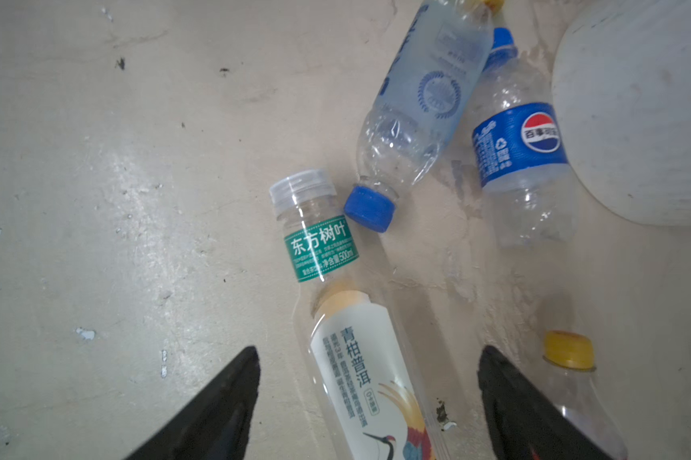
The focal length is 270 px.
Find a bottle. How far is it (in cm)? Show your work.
Position in the image: (412, 121)
Opposite edges: (379, 91), (455, 127)
Size in the image = sqrt((455 - 379)^2 + (127 - 91)^2) = 84 px
Real size ≈ 5.2 cm
Distance from the camera = focal length * real size / size in the image = 270 * 5.2 / 84 = 16.7 cm
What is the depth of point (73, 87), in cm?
17.9
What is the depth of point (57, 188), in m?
0.174
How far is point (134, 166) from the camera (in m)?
0.183
